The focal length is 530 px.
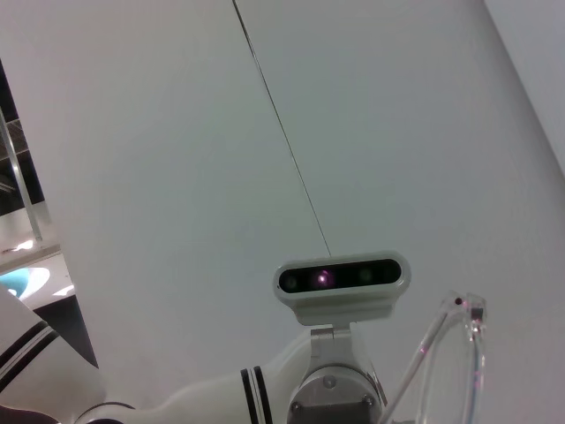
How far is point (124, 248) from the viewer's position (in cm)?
81.8

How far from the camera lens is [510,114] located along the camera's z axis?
2.609 ft

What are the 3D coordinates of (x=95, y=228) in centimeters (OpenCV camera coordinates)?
(-29.6, 2.3, 82.6)

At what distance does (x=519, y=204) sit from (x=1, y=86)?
13.764 feet

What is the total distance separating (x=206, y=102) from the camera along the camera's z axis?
2.744ft

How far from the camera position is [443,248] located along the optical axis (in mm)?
779

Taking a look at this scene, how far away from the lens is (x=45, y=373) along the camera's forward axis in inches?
19.10

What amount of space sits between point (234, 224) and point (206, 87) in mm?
223

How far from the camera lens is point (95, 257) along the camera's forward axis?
82.1cm

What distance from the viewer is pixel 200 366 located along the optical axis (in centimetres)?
78.6

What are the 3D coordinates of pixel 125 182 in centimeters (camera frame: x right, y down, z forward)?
(-25.2, -4.8, 83.1)

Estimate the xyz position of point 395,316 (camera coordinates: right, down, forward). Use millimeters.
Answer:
(155, 149, 774)

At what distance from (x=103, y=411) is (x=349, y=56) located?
1.966ft

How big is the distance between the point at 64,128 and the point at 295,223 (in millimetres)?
397

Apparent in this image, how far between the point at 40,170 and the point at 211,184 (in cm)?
27.3

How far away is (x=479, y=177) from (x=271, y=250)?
0.324 meters

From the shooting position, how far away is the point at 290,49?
837 mm

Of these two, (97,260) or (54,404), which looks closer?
(54,404)

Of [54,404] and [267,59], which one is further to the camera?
[267,59]

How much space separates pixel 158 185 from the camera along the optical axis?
82.6 cm

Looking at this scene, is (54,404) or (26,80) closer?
(54,404)
